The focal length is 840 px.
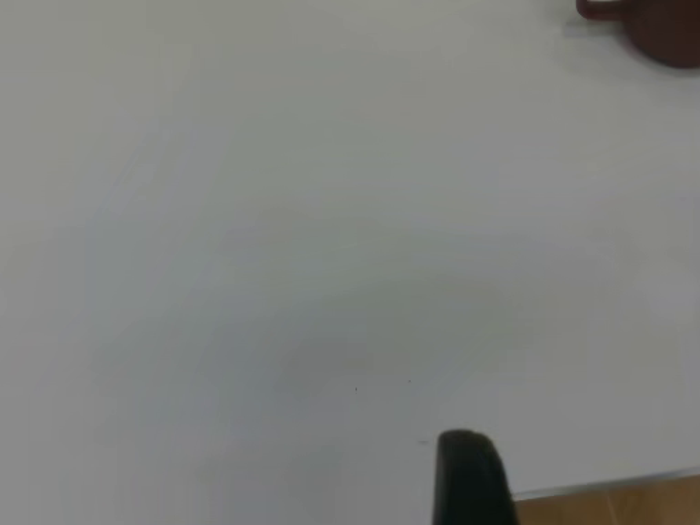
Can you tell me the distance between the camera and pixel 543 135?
570 mm

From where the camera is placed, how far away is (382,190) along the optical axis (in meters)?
0.552

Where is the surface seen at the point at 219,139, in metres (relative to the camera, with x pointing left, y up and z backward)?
(0.088, 0.083, -0.571)

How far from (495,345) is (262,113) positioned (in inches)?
8.80

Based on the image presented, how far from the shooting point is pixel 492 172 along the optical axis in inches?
21.93

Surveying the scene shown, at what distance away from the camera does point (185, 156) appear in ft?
1.855

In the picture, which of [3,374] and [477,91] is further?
[477,91]

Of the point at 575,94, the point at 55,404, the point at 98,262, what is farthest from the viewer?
the point at 575,94

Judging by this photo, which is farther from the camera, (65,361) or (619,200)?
(619,200)

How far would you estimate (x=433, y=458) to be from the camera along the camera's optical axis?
114 mm

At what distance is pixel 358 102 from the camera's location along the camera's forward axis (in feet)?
1.913

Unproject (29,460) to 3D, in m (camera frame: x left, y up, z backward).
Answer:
(0.182, -0.113, -0.476)

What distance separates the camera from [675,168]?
0.557 metres

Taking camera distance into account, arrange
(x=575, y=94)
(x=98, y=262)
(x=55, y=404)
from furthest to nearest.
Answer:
1. (x=575, y=94)
2. (x=98, y=262)
3. (x=55, y=404)

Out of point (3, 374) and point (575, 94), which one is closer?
point (3, 374)

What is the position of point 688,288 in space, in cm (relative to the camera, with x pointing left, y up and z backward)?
(-20.5, -1.6, -52.0)

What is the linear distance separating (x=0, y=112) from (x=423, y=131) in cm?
28.9

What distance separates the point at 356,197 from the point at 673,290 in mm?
203

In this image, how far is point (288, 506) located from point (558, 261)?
0.223 metres

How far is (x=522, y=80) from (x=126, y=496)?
374 mm

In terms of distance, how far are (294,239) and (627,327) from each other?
8.27 inches

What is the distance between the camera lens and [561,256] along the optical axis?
0.530 meters

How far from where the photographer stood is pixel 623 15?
0.596m
